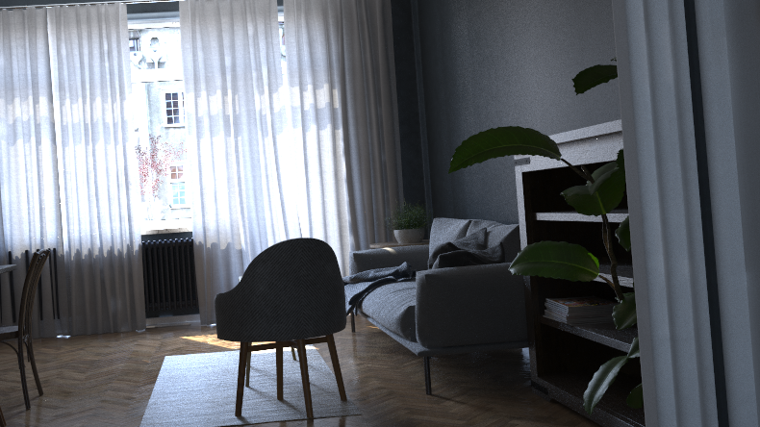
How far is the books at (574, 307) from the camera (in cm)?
373.8
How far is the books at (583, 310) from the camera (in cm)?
374.1
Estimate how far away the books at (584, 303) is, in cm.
373.8
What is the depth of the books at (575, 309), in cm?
373.8
